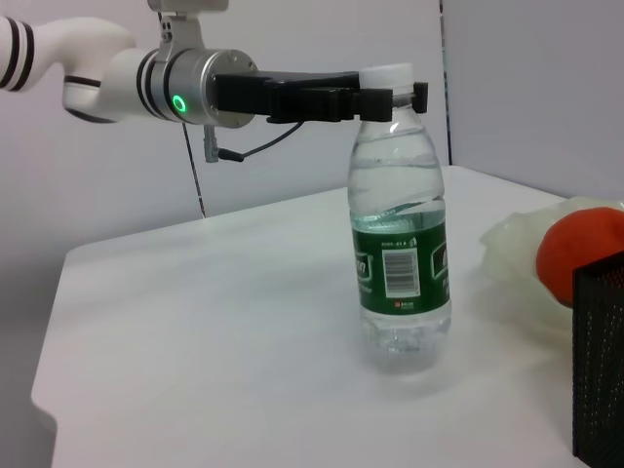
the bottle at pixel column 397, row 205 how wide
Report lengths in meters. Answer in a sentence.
The bottle at pixel column 397, row 205 is roughly 0.059 meters across.

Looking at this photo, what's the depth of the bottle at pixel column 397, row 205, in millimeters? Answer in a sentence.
The estimated depth of the bottle at pixel column 397, row 205 from the camera is 360 millimeters.

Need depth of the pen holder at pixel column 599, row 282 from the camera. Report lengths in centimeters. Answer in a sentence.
The pen holder at pixel column 599, row 282 appears at a camera distance of 26.7 centimeters.

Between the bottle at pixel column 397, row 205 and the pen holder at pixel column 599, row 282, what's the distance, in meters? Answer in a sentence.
A string stretched from the bottle at pixel column 397, row 205 to the pen holder at pixel column 599, row 282 would measure 0.128 meters.

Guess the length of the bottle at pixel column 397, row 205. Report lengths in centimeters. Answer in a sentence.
Tip to tip, the bottle at pixel column 397, row 205 measures about 21.2 centimeters.

